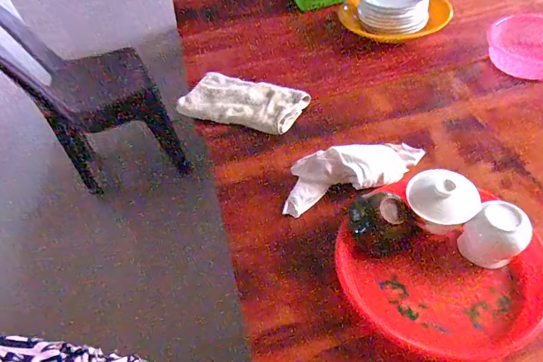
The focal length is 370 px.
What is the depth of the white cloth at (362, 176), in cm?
56.3
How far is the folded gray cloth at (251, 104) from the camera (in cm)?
71.3
